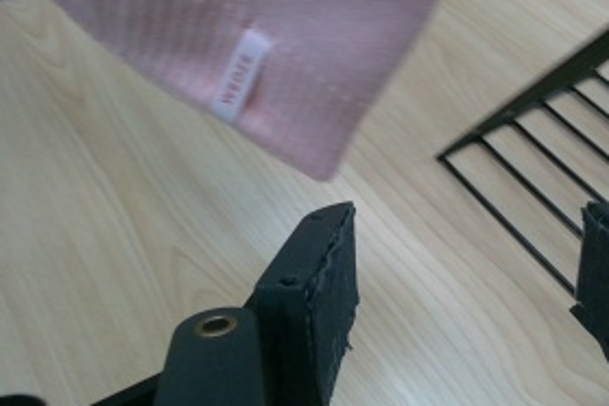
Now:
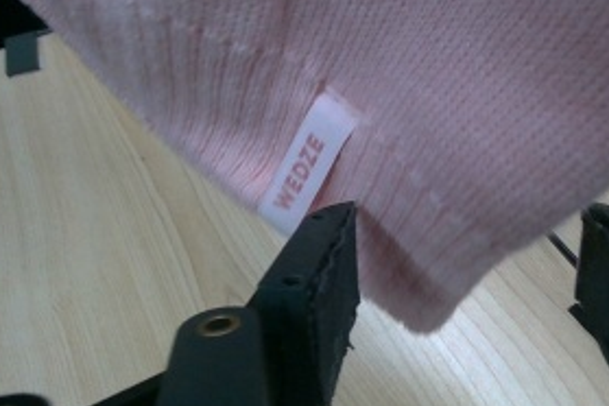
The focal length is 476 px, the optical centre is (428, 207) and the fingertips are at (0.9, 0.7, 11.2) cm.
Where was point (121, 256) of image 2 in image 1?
[60, 223]
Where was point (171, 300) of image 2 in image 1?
[116, 262]
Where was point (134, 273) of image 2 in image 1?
[75, 239]
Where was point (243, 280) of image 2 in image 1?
[189, 240]
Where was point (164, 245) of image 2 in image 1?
[106, 212]
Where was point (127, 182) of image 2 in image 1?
[62, 153]
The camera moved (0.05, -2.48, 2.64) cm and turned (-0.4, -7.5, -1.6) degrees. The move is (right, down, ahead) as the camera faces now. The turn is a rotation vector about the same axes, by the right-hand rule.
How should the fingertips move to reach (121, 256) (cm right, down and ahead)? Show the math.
Match in image 1: (60, 223)
Lens distortion: small
Corrected for the turn = (60, 223) rotated by (0.4, 7.5, 1.6) degrees = (151, 210)
Parallax in y = 210 - 256 = -46 px
Pixels from centre = 210 - 207 = 3 px
Depth = (focal length × move down - pixels from centre × move ahead) / parallax = (476 × (-2.48) - 3 × 2.64) / (-46) = (-1180.48 - 7.92) / (-46) = -1188.4 / (-46) = 25.8 cm
Right of the camera ≈ -16.8 cm
Down from the camera ≈ 2.7 cm
Offset = (right, down, depth) - fingertips = (-16.8, 2.7, 25.8) - (0.9, 0.7, 11.2) = (-17.7, 2.0, 14.6) cm
If I closed now, would that point be between the fingertips? no
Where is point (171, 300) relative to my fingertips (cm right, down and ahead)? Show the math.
Match in image 1: (116, 262)
Lens distortion: small
Corrected for the turn = (116, 262) rotated by (0.4, 7.5, 1.6) degrees = (197, 248)
Parallax in y = 248 - 300 = -52 px
Pixels from centre = 248 - 207 = 41 px
Depth = (focal length × move down - pixels from centre × move ahead) / parallax = (476 × (-2.48) - 41 × 2.64) / (-52) = (-1180.48 - 108.24) / (-52) = -1288.72 / (-52) = 24.8 cm
Right of the camera = (x - centre x) × depth / focal length = (171 - 428) × 24.8 / 476 = -13.4 cm
Down from the camera = (y - centre y) × depth / focal length = (300 - 207) × 24.8 / 476 = 4.8 cm
Offset = (right, down, depth) - fingertips = (-13.4, 4.8, 24.8) - (0.9, 0.7, 11.2) = (-14.3, 4.1, 13.6) cm
If I closed now, would that point be between the fingertips? no
